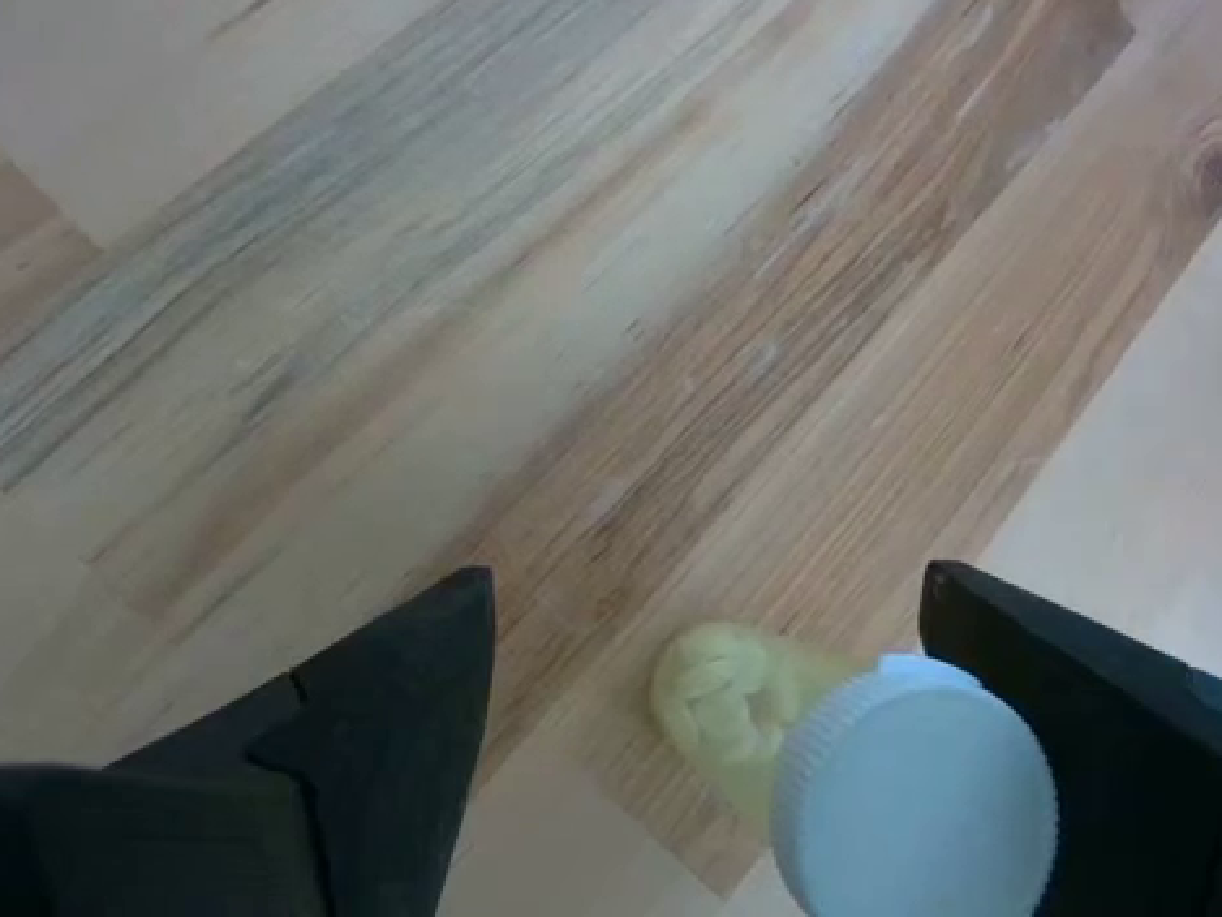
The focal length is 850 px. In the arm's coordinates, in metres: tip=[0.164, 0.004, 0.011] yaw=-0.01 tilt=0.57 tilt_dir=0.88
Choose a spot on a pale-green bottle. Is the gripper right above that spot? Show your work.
Pale-green bottle: at (897, 777)
Going straight down, the gripper lands at: (638, 591)
Error right in the picture: about -0.008 m (measured in the arm's xy plane; from this camera angle, the point appears right of the landing spot)
Error up in the picture: about -0.009 m
Picture right, in the arm's axes = (cos(yaw), sin(yaw)) = (cos(-0.01), sin(-0.01)) = (1.000, -0.010)
Picture up, in the arm's axes = (-sin(yaw), cos(yaw)) = (0.010, 1.000)
Move = error right * picture right + error up * picture up = -0.008 * (1.000, -0.010) + (-0.009) * (0.010, 1.000) = (-0.008, -0.009) m
Goal = tip + move = (0.164, 0.004) + (-0.008, -0.009) = (0.156, -0.005) m
Distance to move = sqrt((-0.008)^2 + (-0.009)^2) = 0.012 m
Lined up (within 0.02 m)? 0.012 < 0.02, so yes
